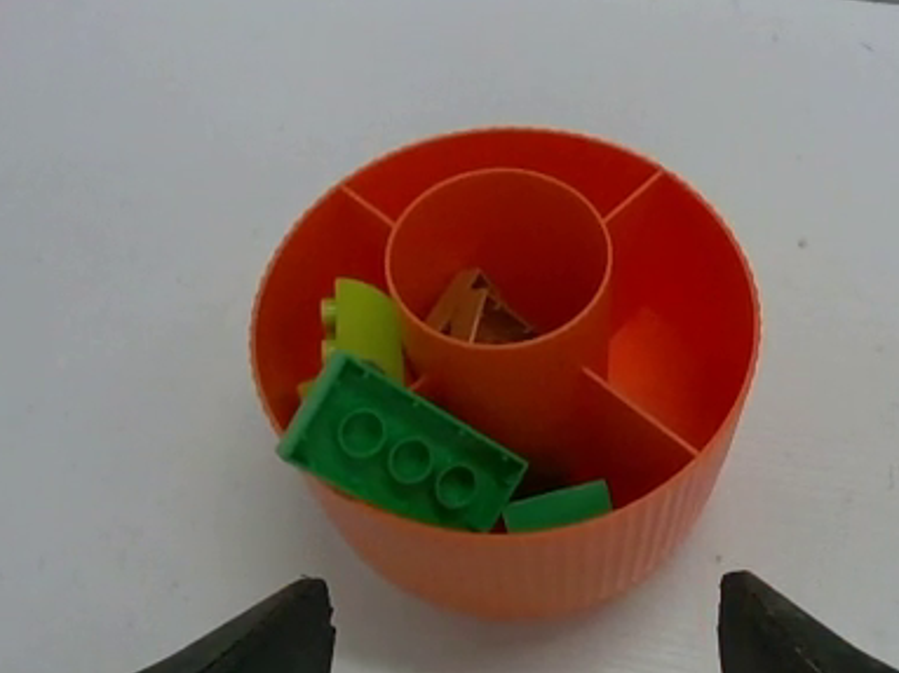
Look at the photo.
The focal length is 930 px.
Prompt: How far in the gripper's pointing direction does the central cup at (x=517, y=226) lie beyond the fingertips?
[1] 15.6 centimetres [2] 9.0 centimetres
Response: [1] 15.6 centimetres

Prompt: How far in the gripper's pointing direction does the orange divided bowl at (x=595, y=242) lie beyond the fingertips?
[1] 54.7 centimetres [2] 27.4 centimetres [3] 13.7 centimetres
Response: [3] 13.7 centimetres

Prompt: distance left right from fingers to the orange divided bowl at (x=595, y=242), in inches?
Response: Right 0.7 inches.

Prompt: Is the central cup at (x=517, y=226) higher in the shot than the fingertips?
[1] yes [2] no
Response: [1] yes

